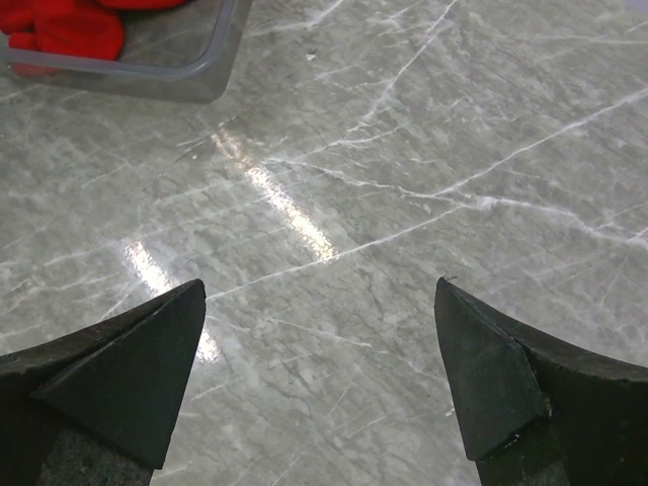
Q1. So how much further back is the surface at <216, 395> than the surface at <61, 456>, then?
A1. Approximately 0.263m.

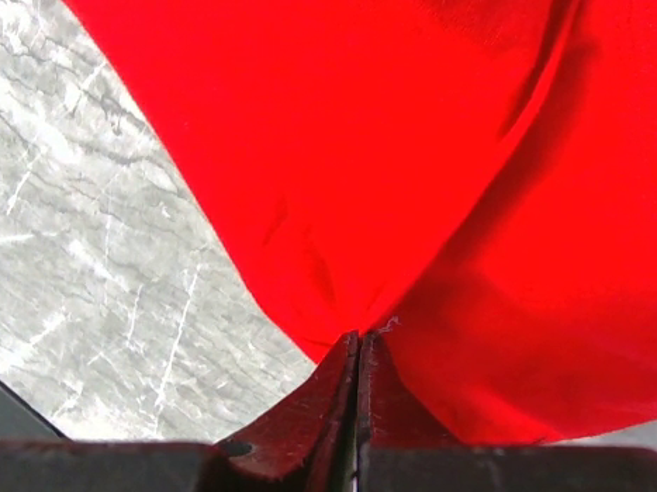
Q2. So how much further back is the surface at <324, 246> than the surface at <581, 298>, then?
A2. Approximately 0.032m.

